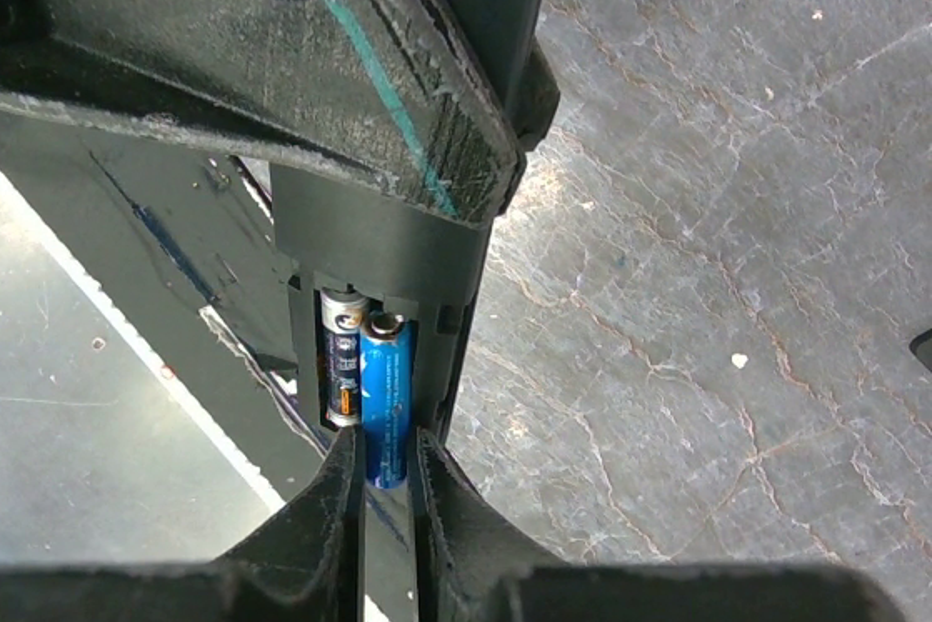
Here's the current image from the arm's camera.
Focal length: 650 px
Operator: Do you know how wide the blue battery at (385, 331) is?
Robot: 10mm
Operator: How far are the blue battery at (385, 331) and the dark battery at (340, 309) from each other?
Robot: 10mm
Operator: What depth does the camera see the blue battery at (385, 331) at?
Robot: 126mm
